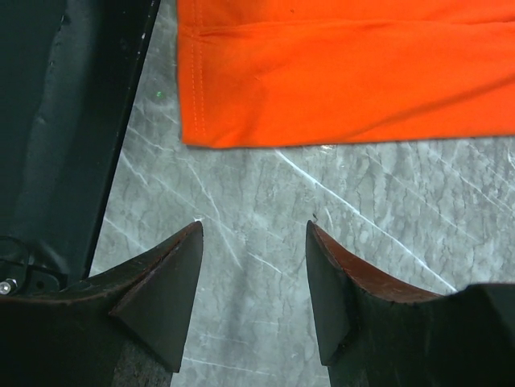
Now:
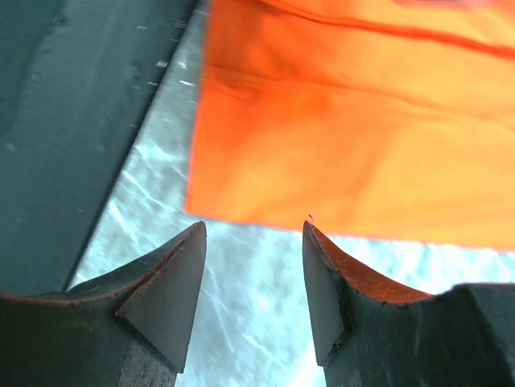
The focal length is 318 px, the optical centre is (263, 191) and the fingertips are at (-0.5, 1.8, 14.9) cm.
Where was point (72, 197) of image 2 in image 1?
[92, 154]
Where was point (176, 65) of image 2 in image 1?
[156, 34]
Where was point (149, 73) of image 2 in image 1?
[136, 45]
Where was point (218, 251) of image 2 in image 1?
[213, 179]
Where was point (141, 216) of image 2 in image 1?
[146, 160]
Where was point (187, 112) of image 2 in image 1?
[169, 69]
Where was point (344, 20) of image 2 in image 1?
out of view
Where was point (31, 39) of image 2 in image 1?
[47, 37]
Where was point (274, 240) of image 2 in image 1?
[259, 161]
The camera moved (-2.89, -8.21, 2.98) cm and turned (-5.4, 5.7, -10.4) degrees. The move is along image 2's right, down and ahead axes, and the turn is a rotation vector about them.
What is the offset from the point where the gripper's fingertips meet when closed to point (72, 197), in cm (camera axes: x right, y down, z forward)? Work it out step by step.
Match in image 1: (92, 154)
Lens distortion: small
Without the rotation = (92, 154) rotated by (5.4, -5.7, 10.4) degrees = (58, 84)
Parallax in y = 84 - 197 = -113 px
Pixels from centre = 84 - 191 = -107 px
Depth = (focal length × move down - pixels from centre × move ahead) / parallax = (318 × (-8.21) - (-107) × 2.98) / (-113) = (-2610.78 - (-318.86)) / (-113) = -2291.92 / (-113) = 20.3 cm
Right of the camera ≈ -12.4 cm
Down from the camera ≈ 0.4 cm
Offset = (right, down, depth) - fingertips = (-12.4, 0.4, 20.3) - (-0.5, 1.8, 14.9) = (-11.9, -1.4, 5.4) cm
Would closing now pinch that exact spot? no
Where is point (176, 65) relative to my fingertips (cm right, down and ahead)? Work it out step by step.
Match in image 1: (156, 34)
Lens distortion: small
Without the rotation = (156, 34) rotated by (5.4, -5.7, 10.4) degrees = (149, -34)
Parallax in y = -34 - 65 = -99 px
Pixels from centre = -34 - 191 = -225 px
Depth = (focal length × move down - pixels from centre × move ahead) / parallax = (318 × (-8.21) - (-225) × 2.98) / (-99) = (-2610.78 - (-670.5)) / (-99) = -1940.28 / (-99) = 19.6 cm
Right of the camera = (x - centre x) × depth / focal length = (176 - 263) × 19.6 / 318 = -5.4 cm
Down from the camera = (y - centre y) × depth / focal length = (65 - 191) × 19.6 / 318 = -7.8 cm
Offset = (right, down, depth) - fingertips = (-5.4, -7.8, 19.6) - (-0.5, 1.8, 14.9) = (-4.9, -9.6, 4.7) cm
Would closing now pinch that exact spot? no
